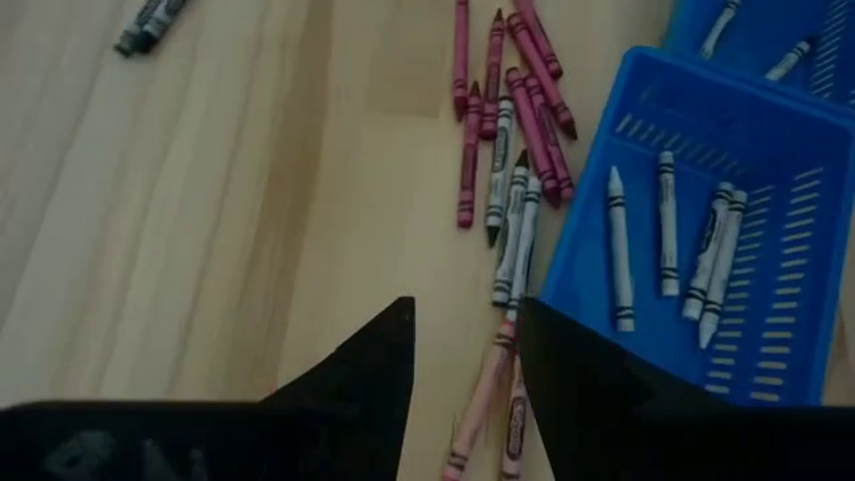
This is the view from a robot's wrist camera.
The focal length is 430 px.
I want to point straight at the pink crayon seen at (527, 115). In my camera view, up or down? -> up
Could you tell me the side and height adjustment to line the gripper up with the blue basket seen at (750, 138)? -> right 0.155 meters and up 0.031 meters
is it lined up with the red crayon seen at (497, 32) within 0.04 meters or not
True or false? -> false
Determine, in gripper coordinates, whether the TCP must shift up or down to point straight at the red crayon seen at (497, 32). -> up
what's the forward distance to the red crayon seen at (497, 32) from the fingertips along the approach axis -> 0.200 meters
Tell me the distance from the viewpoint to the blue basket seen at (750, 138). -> 0.222 meters
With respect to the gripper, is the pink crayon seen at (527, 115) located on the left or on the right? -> right
